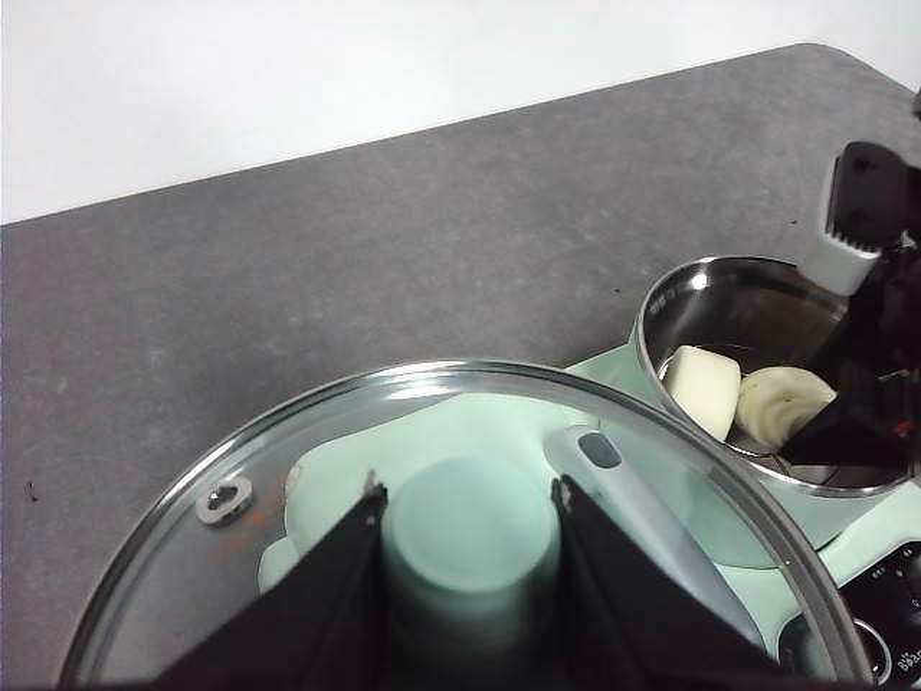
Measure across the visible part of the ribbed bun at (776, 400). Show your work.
Real size ≈ 4.8 cm
Edges: (745, 432), (806, 371)
Size in pixels = √((806 − 745)² + (432 − 371)²) = 86 px
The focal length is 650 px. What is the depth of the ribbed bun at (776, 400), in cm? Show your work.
Depth = focal length × real size ÷ size in pixels = 650 × 4.8 ÷ 86 = 36.3 cm
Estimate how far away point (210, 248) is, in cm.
56.3
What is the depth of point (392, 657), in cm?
10.4
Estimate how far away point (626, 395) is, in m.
0.186
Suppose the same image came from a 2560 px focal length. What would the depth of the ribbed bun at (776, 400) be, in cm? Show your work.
Depth = focal length × real size ÷ size in pixels = 2560 × 4.8 ÷ 86 = 142.9 cm
